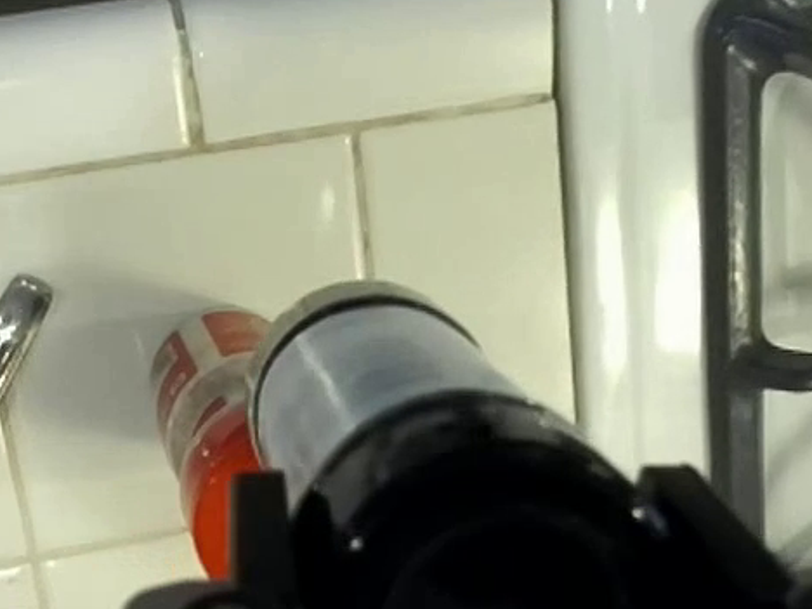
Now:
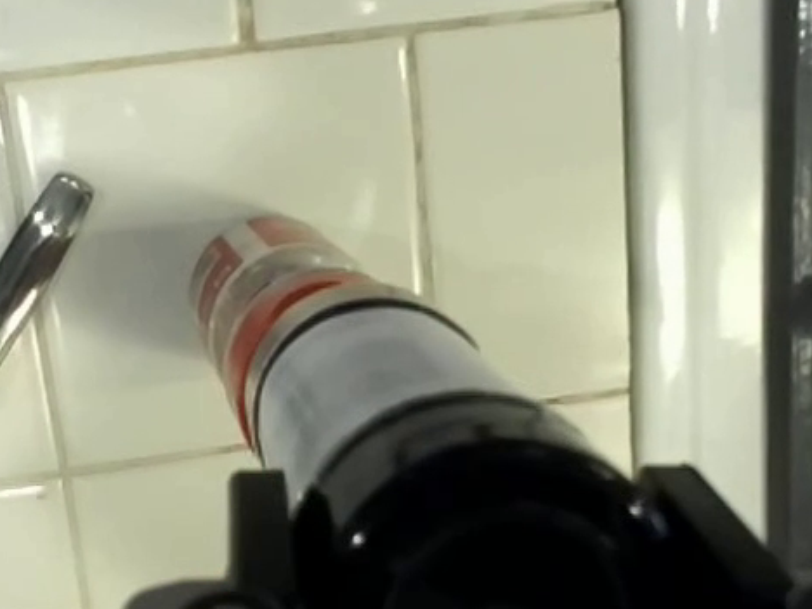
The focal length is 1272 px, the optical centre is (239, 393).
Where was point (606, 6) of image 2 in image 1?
[542, 98]
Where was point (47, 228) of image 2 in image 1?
[8, 329]
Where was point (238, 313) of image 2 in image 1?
[196, 423]
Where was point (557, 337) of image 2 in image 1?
hidden
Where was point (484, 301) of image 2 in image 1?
hidden
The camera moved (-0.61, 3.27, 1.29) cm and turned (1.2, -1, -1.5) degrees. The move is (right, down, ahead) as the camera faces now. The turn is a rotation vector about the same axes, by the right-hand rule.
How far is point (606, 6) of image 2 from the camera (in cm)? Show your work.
Match in image 1: (542, 98)
Lens distortion: small
With the camera's turn undone = (542, 98) rotated by (-1.2, 1, 1.5) degrees = (571, 133)
Parallax in y = 133 − 6 = 127 px
Pixels from centre = 133 − 393 = -260 px
Depth = (focal length × move down − pixels from centre × move ahead) / parallax = (1272 × 3.27 − (-260) × 1.29) / 127 = (4159.44 − (-335.4)) / 127 = 4494.84 / 127 = 35.4 cm
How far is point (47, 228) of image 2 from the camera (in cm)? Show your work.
Match in image 1: (8, 329)
Lens distortion: small
With the camera's turn undone = (8, 329) rotated by (-1.2, 1, 1.5) degrees = (32, 350)
Parallax in y = 350 − 228 = 122 px
Pixels from centre = 350 − 393 = -43 px
Depth = (focal length × move down − pixels from centre × move ahead) / parallax = (1272 × 3.27 − (-43) × 1.29) / 122 = (4159.44 − (-55.47)) / 122 = 4214.91 / 122 = 34.5 cm
